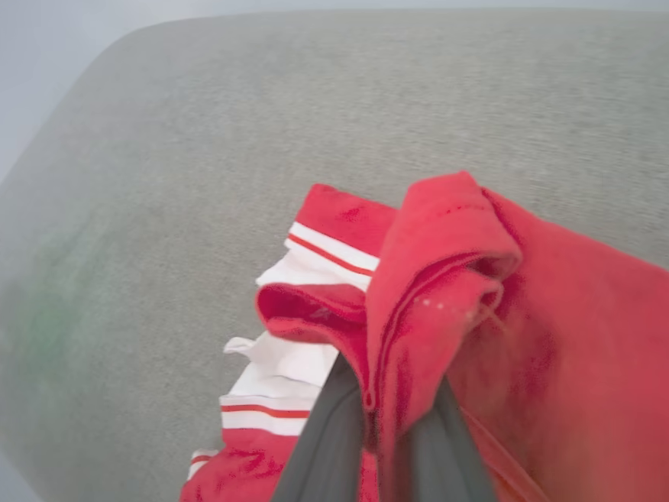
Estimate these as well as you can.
nearer item, the spot at pixel (x=95, y=383) vs the spot at pixel (x=264, y=477): the spot at pixel (x=264, y=477)
depth reading for the spot at pixel (x=257, y=438): 19.8 cm
the spot at pixel (x=5, y=289) z distance from camera: 39.2 cm
line length the spot at pixel (x=95, y=383) to the spot at pixel (x=270, y=229): 17.2 cm
depth order the spot at pixel (x=426, y=44) vs the spot at pixel (x=560, y=201) - farther: the spot at pixel (x=426, y=44)
measured distance the spot at pixel (x=264, y=477) to the spot at pixel (x=257, y=438): 1.9 cm
the spot at pixel (x=270, y=229) depth from viewpoint: 26.1 cm
